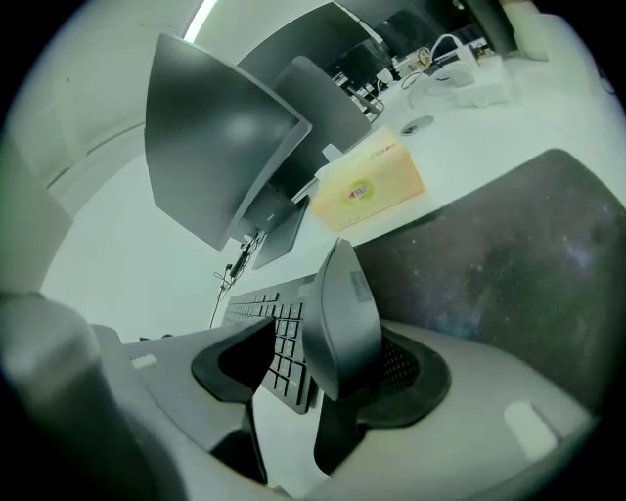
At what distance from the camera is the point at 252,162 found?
20.3 centimetres

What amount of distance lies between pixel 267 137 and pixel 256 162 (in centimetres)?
4.6

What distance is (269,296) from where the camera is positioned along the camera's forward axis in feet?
0.69

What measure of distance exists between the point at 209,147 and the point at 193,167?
0.08m

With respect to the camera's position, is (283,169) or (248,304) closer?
(248,304)

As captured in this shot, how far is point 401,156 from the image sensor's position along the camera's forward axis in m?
0.10

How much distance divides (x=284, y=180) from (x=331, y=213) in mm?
336

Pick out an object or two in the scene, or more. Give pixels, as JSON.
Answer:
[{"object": "dark grey mouse", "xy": [341, 313]}]

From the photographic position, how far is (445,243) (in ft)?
0.28

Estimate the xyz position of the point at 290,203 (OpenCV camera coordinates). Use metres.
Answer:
(-0.059, -0.110, 0.356)

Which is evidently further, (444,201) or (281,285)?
(281,285)

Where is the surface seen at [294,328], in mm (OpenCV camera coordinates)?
(-20, 82, 137)

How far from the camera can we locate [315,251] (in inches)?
8.61

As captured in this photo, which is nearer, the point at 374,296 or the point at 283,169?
the point at 374,296

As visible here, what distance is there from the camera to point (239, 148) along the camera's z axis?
7.28 inches

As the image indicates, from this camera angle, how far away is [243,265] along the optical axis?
1.971ft

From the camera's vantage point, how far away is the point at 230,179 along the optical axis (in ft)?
0.77

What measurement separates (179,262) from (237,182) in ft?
3.56
